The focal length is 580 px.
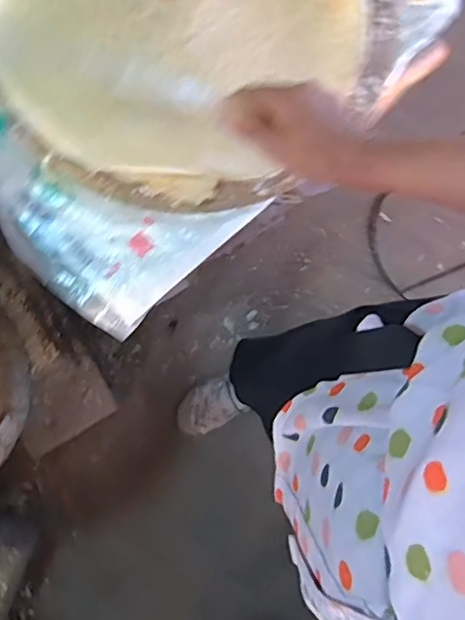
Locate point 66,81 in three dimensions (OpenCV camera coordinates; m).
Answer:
(-0.163, -0.225, 0.548)

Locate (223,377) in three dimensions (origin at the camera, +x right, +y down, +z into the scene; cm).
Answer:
(-2.1, 13.7, 118.9)

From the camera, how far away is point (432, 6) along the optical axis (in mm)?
642

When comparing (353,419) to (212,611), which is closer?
(353,419)

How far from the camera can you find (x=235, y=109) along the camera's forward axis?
46.2 cm

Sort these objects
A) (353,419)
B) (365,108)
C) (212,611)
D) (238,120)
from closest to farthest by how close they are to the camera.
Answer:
(353,419)
(238,120)
(365,108)
(212,611)

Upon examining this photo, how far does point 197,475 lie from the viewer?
1.248 m

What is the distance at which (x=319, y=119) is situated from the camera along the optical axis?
45.7cm

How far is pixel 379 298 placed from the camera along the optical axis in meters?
1.290

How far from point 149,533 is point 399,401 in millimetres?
995

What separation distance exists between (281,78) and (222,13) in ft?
0.289

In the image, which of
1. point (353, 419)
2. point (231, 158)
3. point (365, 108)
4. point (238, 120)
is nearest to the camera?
point (353, 419)

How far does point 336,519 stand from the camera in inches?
15.21

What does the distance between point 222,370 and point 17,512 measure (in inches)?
19.43

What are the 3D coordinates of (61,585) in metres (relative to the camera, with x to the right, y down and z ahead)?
(-0.343, 0.549, 1.149)

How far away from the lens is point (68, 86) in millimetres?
548

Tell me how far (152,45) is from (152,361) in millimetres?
766

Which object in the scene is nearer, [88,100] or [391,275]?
[88,100]

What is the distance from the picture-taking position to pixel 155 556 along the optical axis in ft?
3.983

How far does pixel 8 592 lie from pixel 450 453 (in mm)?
942

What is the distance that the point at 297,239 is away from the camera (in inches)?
50.94

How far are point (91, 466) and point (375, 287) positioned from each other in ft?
2.355

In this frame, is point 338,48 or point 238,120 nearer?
point 238,120
